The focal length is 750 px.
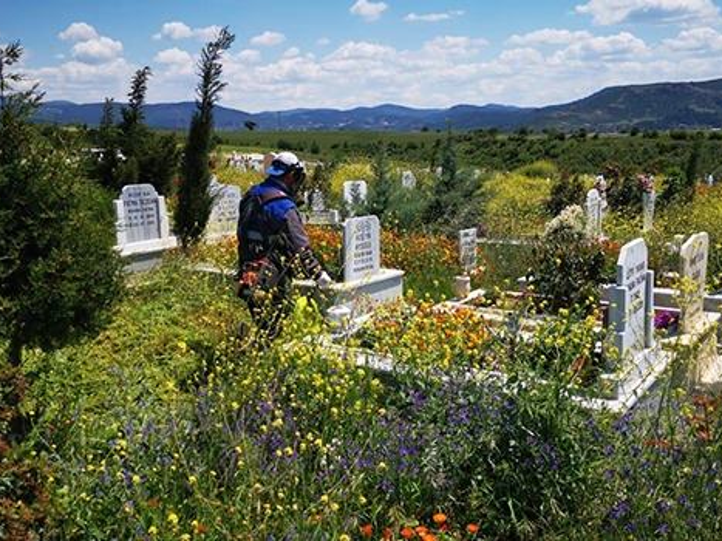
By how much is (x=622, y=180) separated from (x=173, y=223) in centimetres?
1069

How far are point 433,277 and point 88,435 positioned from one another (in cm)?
619

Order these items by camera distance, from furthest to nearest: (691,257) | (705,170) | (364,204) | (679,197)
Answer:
(705,170), (679,197), (364,204), (691,257)

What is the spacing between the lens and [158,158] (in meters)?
15.2

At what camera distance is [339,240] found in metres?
9.27

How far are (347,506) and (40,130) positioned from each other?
3.27 metres

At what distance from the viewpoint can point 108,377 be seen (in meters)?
5.83

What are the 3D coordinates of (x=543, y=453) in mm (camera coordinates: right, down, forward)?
(809, 812, 3280)

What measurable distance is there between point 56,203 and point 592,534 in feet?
12.1

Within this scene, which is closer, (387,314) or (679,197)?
(387,314)

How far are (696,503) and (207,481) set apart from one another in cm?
211

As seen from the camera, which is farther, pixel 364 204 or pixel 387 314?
pixel 364 204

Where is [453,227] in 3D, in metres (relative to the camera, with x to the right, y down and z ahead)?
(1.59, -0.73, 12.76)

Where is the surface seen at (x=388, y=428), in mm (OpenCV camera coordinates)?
(143, 811, 3824)

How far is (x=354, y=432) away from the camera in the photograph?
4.01m

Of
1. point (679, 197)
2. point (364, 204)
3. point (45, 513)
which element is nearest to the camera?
point (45, 513)

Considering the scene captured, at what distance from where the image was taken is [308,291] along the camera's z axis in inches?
311

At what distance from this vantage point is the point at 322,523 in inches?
124

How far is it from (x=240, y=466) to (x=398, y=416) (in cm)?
105

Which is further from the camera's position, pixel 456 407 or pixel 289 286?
pixel 289 286

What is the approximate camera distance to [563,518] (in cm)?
319

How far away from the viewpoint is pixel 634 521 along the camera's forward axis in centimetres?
299

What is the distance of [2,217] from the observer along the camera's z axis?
15.2ft
